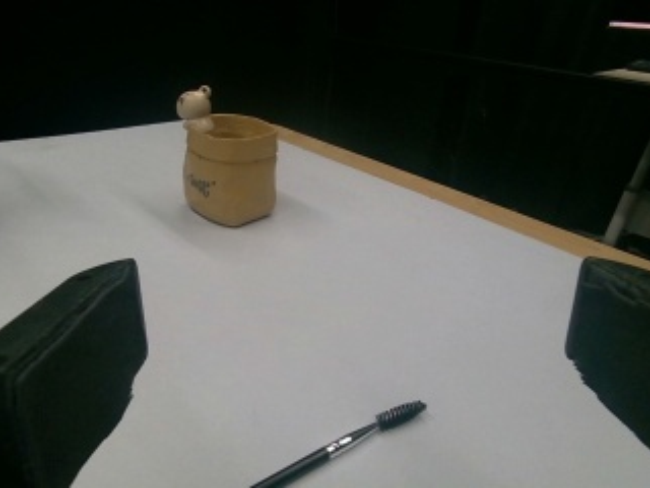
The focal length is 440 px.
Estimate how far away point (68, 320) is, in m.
0.066
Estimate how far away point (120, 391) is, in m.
0.077
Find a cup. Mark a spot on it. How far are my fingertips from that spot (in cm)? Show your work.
Where the fingertips would meet: pixel (348, 269), depth: about 11.2 cm
Cup: pixel (230, 165), depth: about 34.9 cm
Forward = object depth - fingertip depth = 34.9 - 11.2 = 23.7 cm
Right of the fingertips: about -7.5 cm
Down from the fingertips: about -6.8 cm
Total distance = sqrt(forward^2 + right^2 + down^2) = sqrt(23.7^2 + (-7.5)^2 + (-6.8)^2) = 25.8 cm
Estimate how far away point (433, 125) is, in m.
1.495
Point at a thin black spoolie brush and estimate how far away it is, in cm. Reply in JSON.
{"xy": [397, 415], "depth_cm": 21.0}
